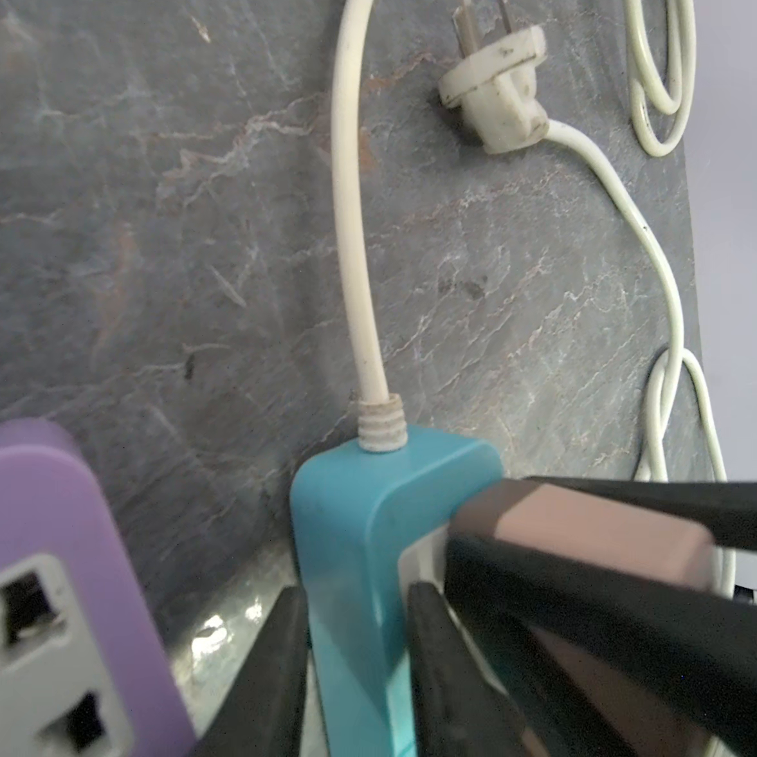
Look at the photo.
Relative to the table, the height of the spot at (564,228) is 0 inches.
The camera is 4 inches above the table.
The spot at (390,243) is 0 inches above the table.
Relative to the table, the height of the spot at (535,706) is 2 inches.
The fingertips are 1 inch off the table.
